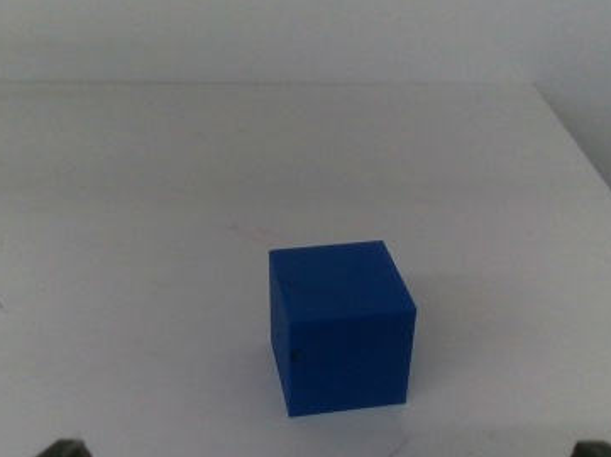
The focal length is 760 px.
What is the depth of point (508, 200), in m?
0.46
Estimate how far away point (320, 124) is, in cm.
55.9
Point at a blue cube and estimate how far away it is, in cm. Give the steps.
Location: (344, 310)
Opposite edges: (336, 246), (350, 408)
Size in the image = √((350 − 336)² + (408 − 246)²) = 163 px
True size ≈ 6.7 cm
Depth = focal length × true size ÷ size in the image = 760 × 6.7 ÷ 163 = 31.2 cm
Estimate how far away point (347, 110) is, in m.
0.58
